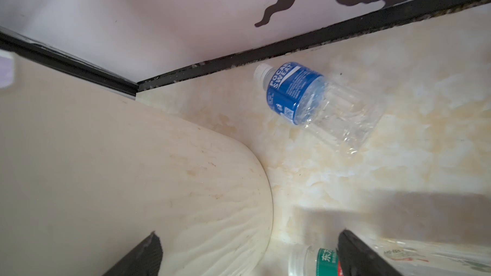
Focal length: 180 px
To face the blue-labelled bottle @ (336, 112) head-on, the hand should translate 117 mm right and 8 mm up.
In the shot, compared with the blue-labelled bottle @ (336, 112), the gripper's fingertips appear lower.
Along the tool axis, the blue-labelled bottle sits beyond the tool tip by 162 mm.
